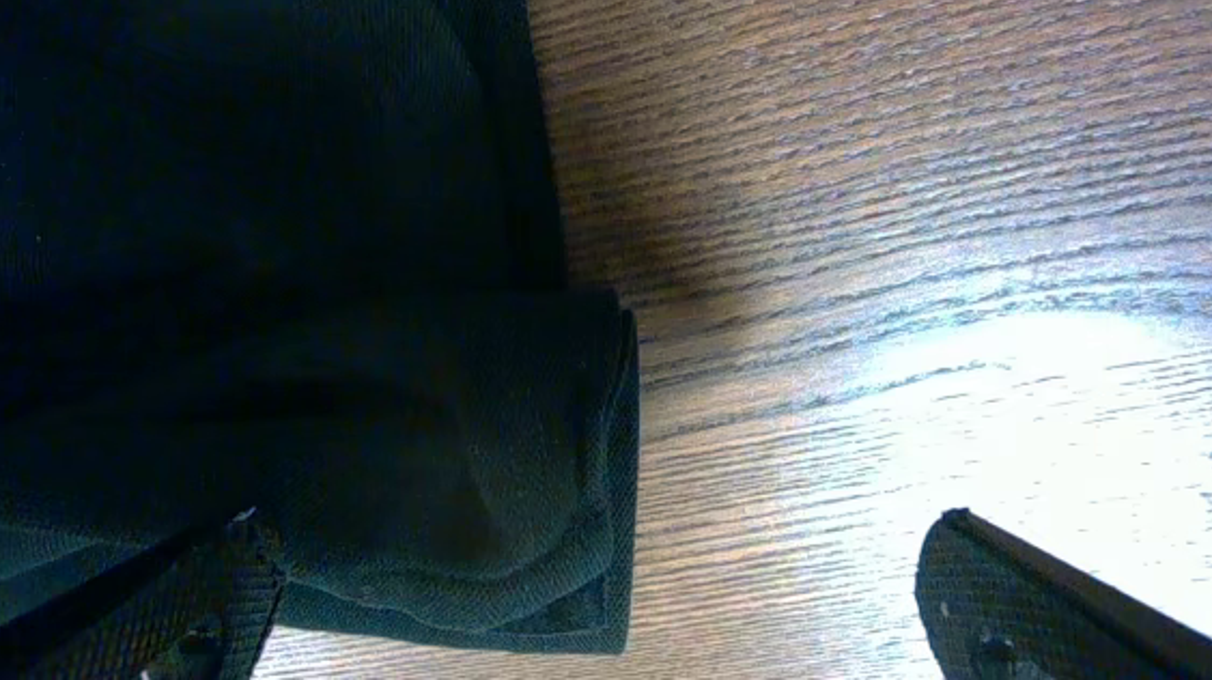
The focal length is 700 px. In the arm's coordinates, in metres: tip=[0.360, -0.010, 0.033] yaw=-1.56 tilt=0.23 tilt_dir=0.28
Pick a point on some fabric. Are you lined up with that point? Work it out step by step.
Fabric: at (250, 315)
Spot straight below the gripper: (605, 462)
Error right in the image: about -0.068 m
Error up in the image: about 0.023 m
Image right, in the arm's axes = (cos(yaw), sin(yaw)) = (cos(-1.56), sin(-1.56)) = (0.011, -1.000)
Image up, in the arm's axes = (-sin(yaw), cos(yaw)) = (1.000, 0.011)
Move = error right * image right + error up * image up = -0.068 * (0.011, -1.000) + 0.023 * (1.000, 0.011) = (0.022, 0.068) m
Target = tip + move = (0.360, -0.010) + (0.022, 0.068) = (0.382, 0.058) m
Distance to move = sqrt(0.022^2 + 0.068^2) = 0.071 m
Lined up (within 0.02 m)? 0.071 >= 0.02, so no
